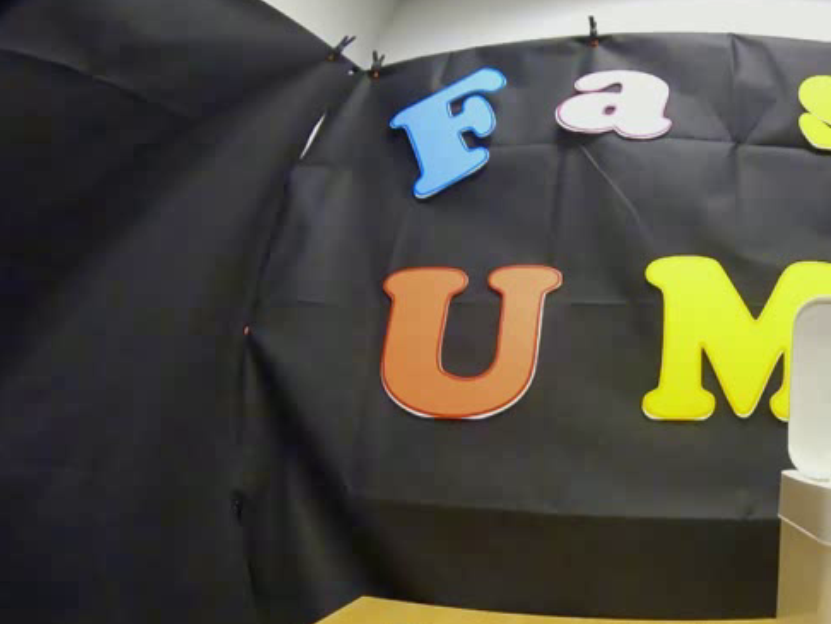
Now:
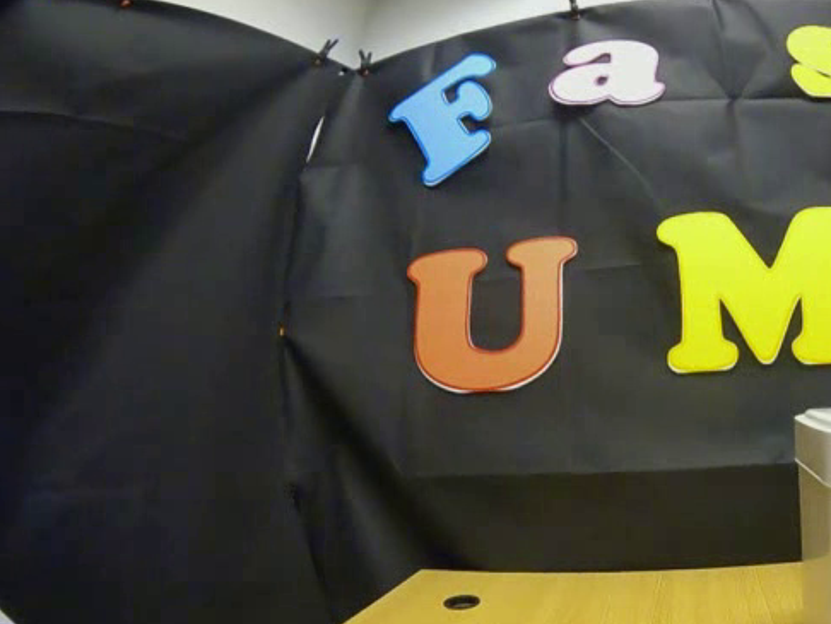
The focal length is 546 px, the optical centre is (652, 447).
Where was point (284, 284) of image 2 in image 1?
[256, 282]
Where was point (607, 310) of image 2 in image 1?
[584, 347]
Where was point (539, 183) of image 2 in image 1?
[531, 209]
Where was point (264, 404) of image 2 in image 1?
[220, 407]
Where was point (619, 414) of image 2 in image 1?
[586, 456]
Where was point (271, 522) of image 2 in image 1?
[216, 530]
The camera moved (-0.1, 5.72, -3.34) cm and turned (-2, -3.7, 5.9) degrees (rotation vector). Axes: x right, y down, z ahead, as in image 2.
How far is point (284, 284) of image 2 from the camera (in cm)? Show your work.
Match in image 1: (256, 282)
Lens distortion: too large to triangulate
Estimated depth ≈ 82.1 cm
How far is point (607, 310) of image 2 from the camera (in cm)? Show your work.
Match in image 1: (584, 347)
Lens distortion: too large to triangulate
Estimated depth ≈ 84.1 cm
